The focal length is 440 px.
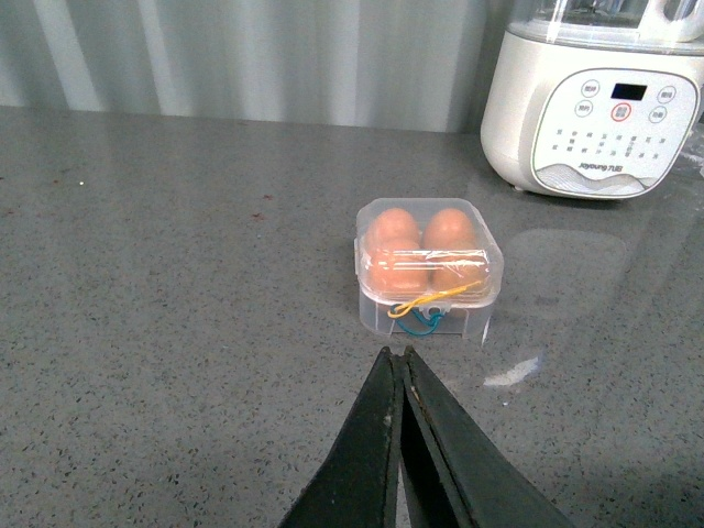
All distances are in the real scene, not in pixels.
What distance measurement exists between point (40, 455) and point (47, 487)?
2.1 cm

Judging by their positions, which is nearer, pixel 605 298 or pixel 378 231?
pixel 378 231

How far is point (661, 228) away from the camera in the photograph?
18.83 inches

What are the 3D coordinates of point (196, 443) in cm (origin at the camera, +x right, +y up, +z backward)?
(-8.4, -9.4, -23.8)

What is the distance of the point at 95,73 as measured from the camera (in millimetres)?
705

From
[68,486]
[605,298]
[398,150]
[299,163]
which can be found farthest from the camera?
[398,150]

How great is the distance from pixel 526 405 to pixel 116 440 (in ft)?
0.786

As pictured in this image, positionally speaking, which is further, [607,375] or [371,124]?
[371,124]

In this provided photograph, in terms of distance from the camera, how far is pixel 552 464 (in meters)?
0.239

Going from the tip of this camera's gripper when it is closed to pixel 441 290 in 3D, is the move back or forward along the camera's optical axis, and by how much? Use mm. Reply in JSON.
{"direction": "forward", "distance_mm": 194}

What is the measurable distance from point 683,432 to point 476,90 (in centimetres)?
58.5

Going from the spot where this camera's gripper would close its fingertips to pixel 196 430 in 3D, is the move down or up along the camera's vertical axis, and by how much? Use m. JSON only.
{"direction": "down", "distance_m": 0.068}

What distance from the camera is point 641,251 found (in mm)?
436

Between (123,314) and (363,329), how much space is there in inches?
6.95

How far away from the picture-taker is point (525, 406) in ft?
0.888

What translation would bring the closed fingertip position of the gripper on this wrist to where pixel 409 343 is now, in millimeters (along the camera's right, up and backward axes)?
(32, -30, -209)

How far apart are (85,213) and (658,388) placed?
1.702 feet

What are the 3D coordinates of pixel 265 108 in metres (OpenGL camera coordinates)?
(-0.143, 0.271, -0.730)

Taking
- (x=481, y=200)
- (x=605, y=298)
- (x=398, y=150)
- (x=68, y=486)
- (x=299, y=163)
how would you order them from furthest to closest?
(x=398, y=150)
(x=299, y=163)
(x=481, y=200)
(x=605, y=298)
(x=68, y=486)

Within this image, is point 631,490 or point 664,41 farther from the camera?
point 664,41

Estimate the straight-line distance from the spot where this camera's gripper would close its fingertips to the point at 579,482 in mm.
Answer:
195

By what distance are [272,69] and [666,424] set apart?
0.677m

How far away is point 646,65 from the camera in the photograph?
42.1 cm

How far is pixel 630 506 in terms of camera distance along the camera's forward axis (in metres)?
0.223

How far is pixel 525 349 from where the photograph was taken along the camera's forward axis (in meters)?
0.312

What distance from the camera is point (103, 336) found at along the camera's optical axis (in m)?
0.302

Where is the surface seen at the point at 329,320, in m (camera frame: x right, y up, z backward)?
(-0.016, -0.037, -0.326)
